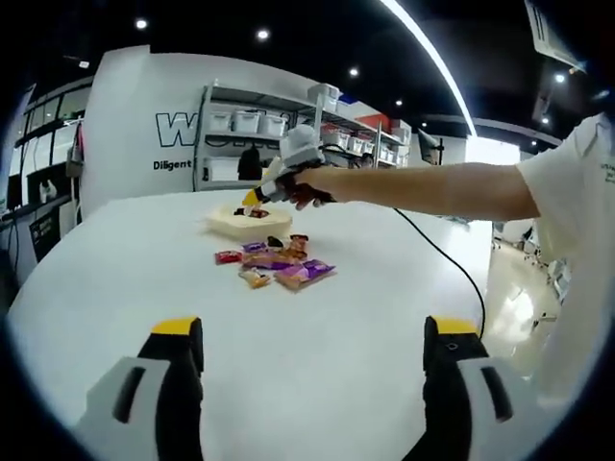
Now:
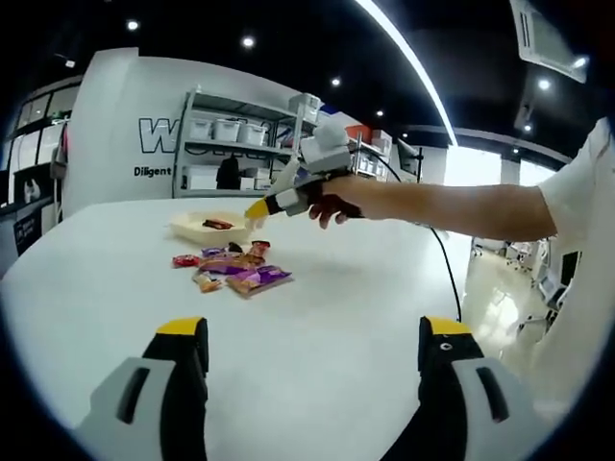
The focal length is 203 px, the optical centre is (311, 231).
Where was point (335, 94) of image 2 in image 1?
[354, 84]
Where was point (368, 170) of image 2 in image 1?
[388, 159]
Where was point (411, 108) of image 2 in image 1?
[430, 97]
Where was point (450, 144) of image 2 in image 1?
[469, 134]
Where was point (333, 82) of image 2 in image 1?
[351, 72]
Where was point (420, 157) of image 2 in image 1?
[441, 148]
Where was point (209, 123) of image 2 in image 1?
[229, 115]
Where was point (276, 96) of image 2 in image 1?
[294, 87]
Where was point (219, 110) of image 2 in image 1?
[238, 103]
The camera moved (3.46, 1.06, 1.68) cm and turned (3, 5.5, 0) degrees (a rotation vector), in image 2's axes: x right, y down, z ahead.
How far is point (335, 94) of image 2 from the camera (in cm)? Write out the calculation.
Match in image 1: (354, 84)
Lens distortion: too large to triangulate
Depth: about 343.5 cm
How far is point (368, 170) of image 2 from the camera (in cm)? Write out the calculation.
Match in image 1: (388, 159)
Lens distortion: too large to triangulate
Depth: about 407.0 cm
